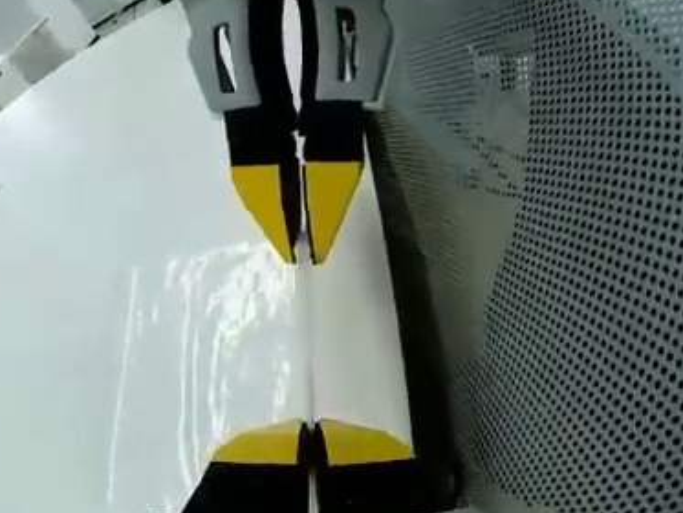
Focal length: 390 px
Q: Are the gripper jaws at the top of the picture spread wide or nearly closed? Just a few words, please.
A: Nearly closed
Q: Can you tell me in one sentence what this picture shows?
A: A grey and black gripper with yellow tips hovers over a glossy white surface, with more black and yellow tips at the bottom and a grey perforated mesh on the right.
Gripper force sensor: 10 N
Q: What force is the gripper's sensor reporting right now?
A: The gripper force sensor reads 10 N.
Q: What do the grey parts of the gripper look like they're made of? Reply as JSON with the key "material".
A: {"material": "plastic"}
Q: Which of the white worktop seen at <74, 405> and the spot at pixel <59, 57> is at the front, depth-wise? Answer in a sentence.
A: The white worktop seen at <74, 405> is the nearer one.
